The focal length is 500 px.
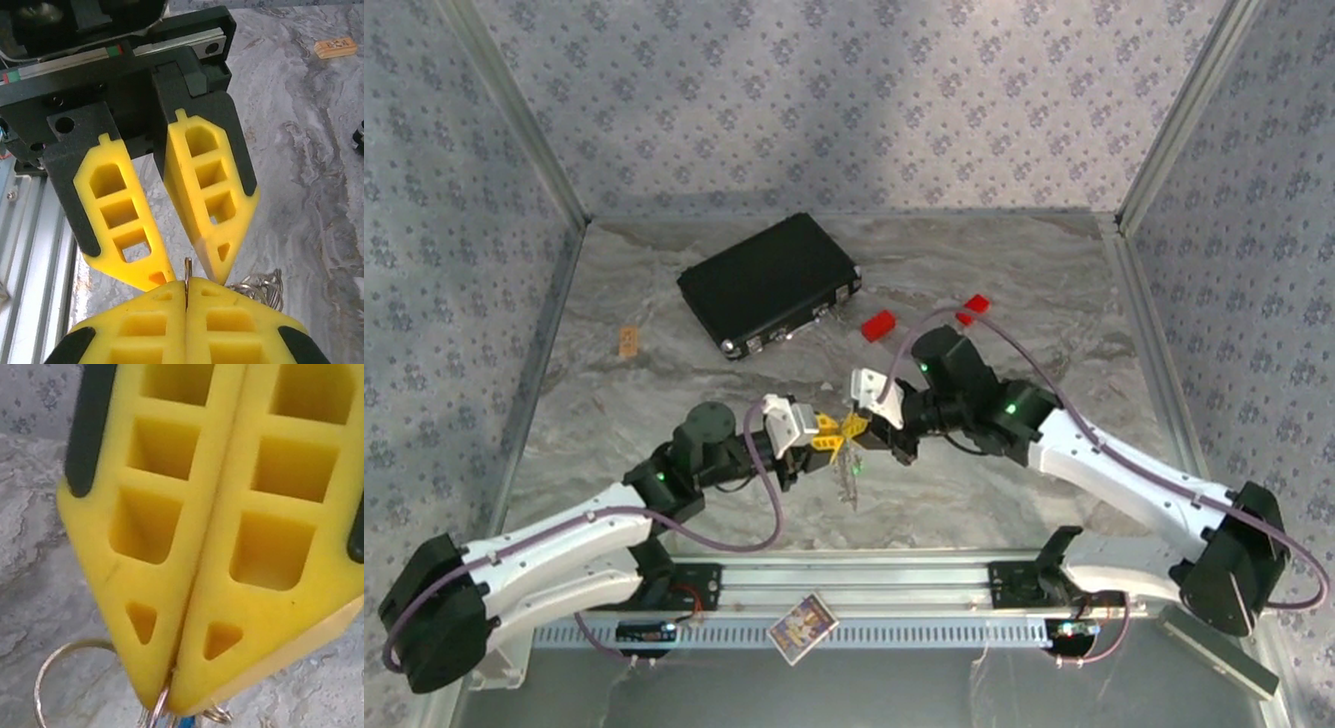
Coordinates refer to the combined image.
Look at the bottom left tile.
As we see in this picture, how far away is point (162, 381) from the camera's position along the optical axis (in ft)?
0.27

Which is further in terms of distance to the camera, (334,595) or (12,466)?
(12,466)

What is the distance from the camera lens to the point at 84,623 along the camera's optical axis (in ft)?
1.29

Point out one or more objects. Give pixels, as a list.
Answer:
- thin silvery keyring [79,643]

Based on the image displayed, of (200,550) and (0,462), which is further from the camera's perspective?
(0,462)

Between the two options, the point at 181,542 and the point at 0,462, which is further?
the point at 0,462

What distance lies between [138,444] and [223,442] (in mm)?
14

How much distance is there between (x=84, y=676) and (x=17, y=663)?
52mm

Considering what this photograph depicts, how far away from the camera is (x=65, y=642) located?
375 millimetres

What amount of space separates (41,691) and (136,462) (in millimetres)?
291

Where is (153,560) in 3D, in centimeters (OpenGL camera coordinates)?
(-0.5, -0.3, -9.2)

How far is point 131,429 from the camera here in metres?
0.08

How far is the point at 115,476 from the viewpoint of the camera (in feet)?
0.26

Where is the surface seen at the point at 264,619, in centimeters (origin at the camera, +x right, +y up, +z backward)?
(1.2, -1.1, -7.3)

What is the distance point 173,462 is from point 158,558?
18mm

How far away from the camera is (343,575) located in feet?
0.23

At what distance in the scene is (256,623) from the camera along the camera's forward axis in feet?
0.24

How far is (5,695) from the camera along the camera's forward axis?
0.33 metres
